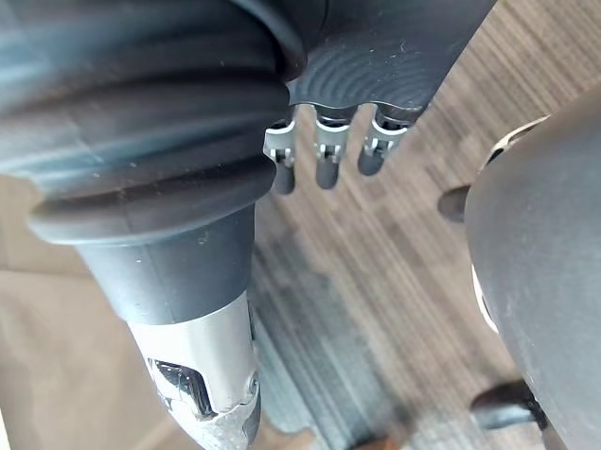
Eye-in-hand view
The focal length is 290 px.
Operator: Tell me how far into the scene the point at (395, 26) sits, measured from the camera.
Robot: 7.5 centimeters.
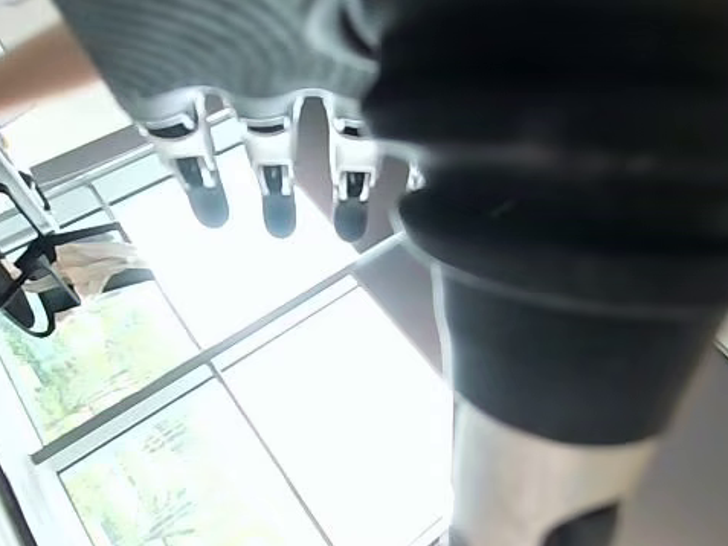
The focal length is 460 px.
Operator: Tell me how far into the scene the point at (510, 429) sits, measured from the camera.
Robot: 9.3 centimeters.
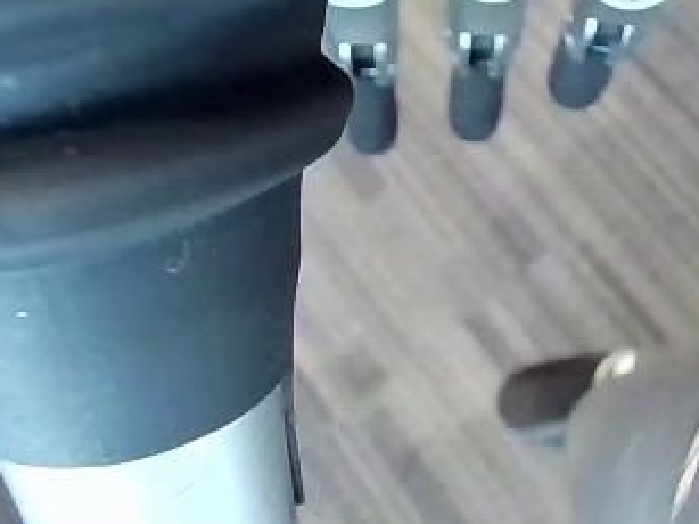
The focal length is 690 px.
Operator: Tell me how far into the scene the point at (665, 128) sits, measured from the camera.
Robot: 53.7 centimeters.
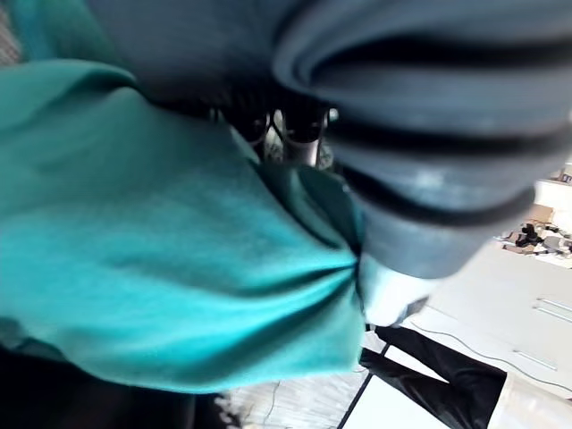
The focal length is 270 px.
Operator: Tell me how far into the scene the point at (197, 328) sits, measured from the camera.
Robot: 8.3 centimeters.
